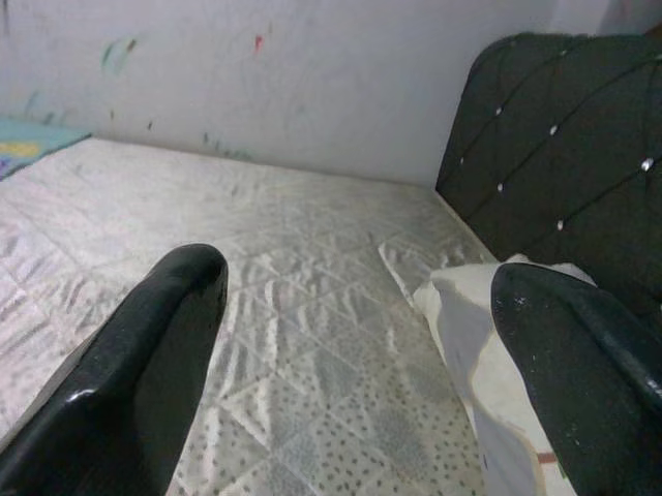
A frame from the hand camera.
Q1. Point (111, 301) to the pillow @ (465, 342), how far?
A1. 0.548 meters

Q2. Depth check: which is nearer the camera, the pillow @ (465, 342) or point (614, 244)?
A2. The pillow @ (465, 342)

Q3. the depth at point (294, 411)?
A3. 0.551 meters

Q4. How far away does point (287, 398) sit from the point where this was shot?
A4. 0.568 meters

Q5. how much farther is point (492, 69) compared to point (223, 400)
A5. 0.687 meters

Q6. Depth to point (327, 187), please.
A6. 1.346 meters

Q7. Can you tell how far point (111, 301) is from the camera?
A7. 0.666 meters

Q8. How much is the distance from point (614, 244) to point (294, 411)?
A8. 0.630 meters

